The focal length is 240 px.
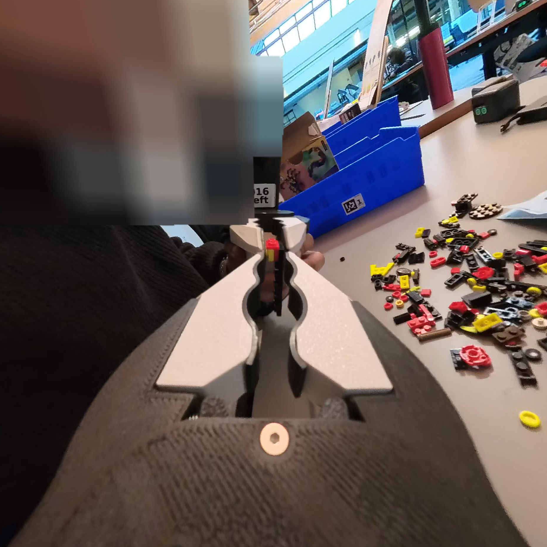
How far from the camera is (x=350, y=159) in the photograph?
608 millimetres

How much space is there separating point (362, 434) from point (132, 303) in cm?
26.3

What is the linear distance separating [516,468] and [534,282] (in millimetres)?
149

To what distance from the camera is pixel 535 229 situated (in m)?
0.236

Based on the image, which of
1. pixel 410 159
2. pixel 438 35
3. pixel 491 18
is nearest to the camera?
pixel 410 159

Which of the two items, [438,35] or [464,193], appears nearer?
[464,193]

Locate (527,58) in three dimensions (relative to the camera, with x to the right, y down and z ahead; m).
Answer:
(2.203, -1.858, 2.043)

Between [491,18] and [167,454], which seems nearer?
[167,454]

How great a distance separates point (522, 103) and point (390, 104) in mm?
343

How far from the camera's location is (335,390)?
6.4 cm

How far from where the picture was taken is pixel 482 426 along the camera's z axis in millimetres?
143

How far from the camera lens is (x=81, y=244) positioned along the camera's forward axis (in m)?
0.230

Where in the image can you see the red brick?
[272,246]

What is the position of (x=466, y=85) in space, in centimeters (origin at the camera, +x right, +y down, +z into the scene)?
(253.7, -246.4, 310.5)

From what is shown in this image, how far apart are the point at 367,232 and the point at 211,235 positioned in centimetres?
73.9

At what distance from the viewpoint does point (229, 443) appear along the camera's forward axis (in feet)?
0.161

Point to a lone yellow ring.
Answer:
(529, 419)

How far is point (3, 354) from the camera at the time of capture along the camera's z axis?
0.156 meters

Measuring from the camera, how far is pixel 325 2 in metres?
4.908
